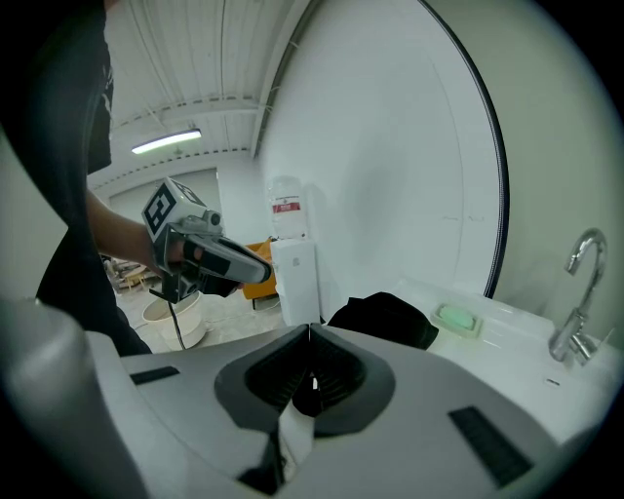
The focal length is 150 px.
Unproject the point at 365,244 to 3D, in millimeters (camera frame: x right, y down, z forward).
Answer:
(241, -25, 639)

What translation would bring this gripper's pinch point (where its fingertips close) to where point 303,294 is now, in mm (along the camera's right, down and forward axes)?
(-56, 309, 1038)

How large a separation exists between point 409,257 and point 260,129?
9.815 feet

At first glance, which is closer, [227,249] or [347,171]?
[227,249]

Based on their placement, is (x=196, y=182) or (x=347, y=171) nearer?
(x=347, y=171)

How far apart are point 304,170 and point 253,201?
2.659 m

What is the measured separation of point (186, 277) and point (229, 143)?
377.1 cm

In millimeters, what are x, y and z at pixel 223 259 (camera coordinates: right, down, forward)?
(-98, 11, 150)

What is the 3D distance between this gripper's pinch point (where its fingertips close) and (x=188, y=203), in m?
0.185

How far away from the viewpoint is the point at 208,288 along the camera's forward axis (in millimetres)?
190

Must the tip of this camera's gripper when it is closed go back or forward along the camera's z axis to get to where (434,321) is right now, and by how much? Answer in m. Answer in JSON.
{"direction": "forward", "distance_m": 0.172}

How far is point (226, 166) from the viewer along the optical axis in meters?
2.967

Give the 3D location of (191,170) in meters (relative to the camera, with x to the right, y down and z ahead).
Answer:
(-2.877, -1.914, 2.687)

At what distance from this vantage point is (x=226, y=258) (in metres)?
0.151

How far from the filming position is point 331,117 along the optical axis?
0.647m

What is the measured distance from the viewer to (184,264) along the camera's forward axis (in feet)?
0.503

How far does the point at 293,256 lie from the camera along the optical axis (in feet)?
3.418

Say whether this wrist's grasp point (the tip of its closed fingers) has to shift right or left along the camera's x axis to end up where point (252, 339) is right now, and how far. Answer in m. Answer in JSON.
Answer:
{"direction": "left", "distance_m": 0.028}

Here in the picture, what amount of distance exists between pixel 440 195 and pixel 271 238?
2.687 meters

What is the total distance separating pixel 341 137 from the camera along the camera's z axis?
625 millimetres

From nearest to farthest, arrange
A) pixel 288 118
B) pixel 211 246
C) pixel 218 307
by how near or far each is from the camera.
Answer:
pixel 211 246
pixel 288 118
pixel 218 307

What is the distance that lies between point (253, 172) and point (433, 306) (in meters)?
3.909

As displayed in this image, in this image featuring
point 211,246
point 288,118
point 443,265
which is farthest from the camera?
point 288,118

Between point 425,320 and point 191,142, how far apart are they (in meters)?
3.974

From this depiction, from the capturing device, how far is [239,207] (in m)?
3.207

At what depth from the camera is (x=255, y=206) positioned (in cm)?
331.9

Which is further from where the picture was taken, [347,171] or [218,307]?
[218,307]
